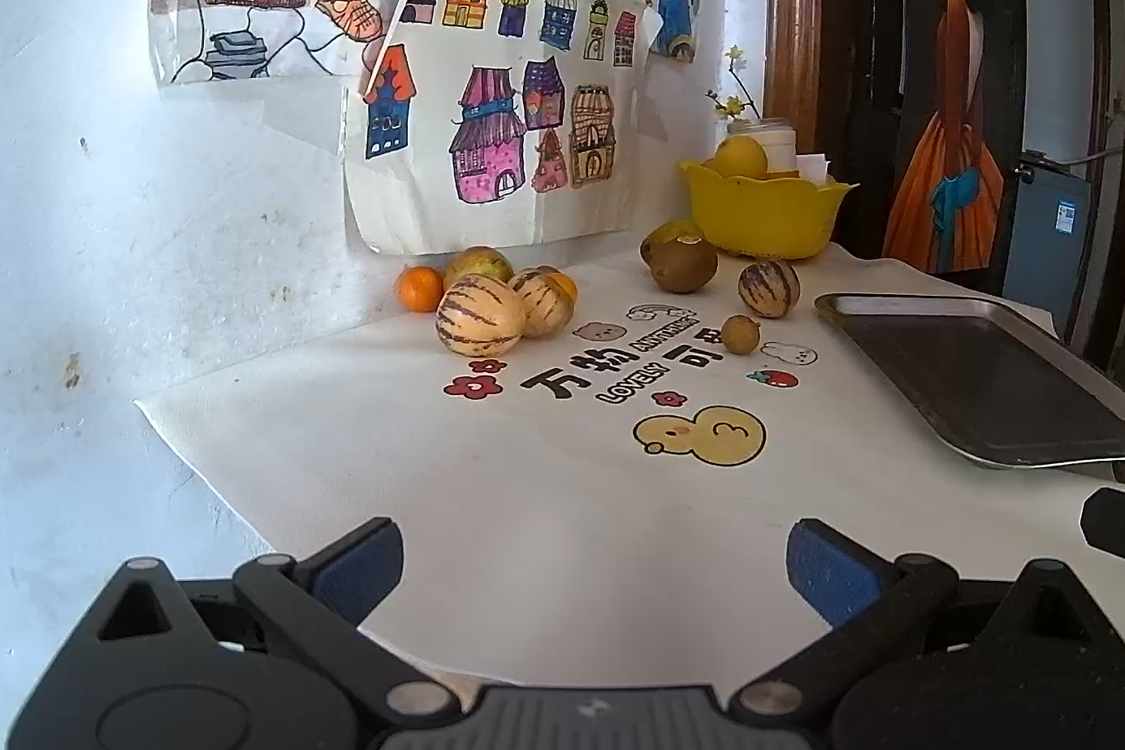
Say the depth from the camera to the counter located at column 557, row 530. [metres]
0.215
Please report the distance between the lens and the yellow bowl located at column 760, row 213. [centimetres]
61.4
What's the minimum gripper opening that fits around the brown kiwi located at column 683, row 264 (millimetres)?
61
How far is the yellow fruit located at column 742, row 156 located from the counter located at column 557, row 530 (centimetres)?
49.7
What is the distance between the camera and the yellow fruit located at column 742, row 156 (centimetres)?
58.6
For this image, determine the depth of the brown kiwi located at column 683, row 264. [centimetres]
50.2
